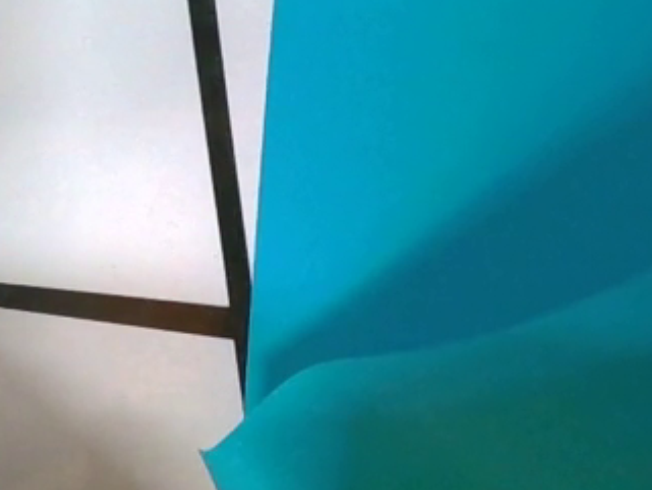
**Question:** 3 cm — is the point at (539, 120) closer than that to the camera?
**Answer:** No

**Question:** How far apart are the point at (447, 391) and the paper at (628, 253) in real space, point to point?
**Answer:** 21 mm

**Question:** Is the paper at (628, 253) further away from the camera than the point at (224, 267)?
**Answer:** No

